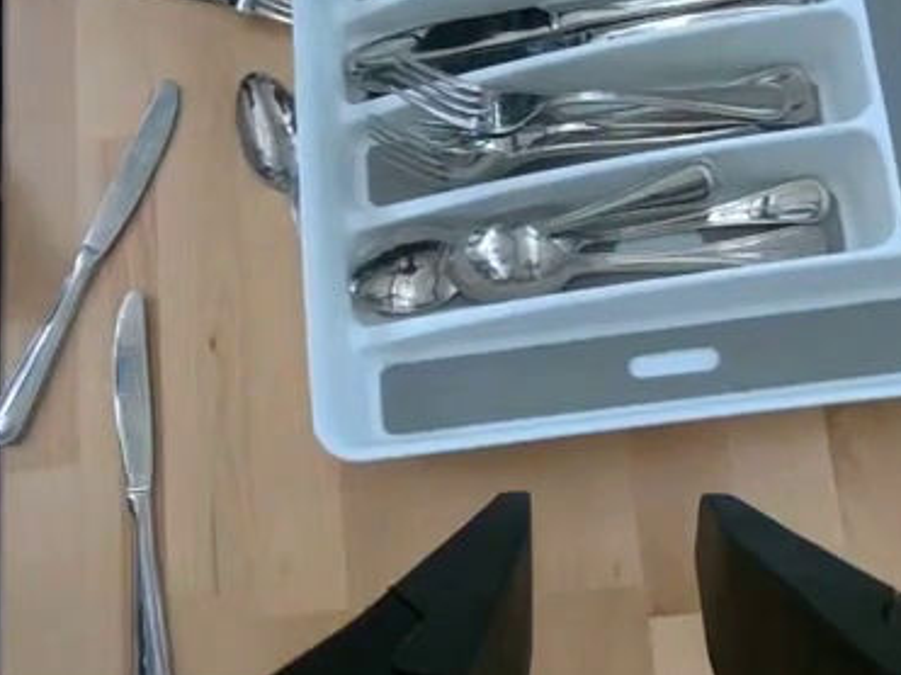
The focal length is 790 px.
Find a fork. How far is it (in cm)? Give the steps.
Position in the image: (479, 110)
Edges: (401, 96), (816, 106)
Apparent span = sqrt((816 - 401)^2 + (106 - 96)^2) = 415 px
Physical span: about 20.8 cm
Distance from the camera = focal length * physical span / apparent span = 790 * 20.8 / 415 = 39.6 cm
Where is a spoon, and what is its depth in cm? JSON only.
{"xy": [263, 103], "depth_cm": 40.9}
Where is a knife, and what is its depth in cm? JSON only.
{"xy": [144, 154], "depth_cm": 43.3}
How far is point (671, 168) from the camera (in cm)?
36.2
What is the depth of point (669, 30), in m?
0.374
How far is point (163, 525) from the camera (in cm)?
39.6
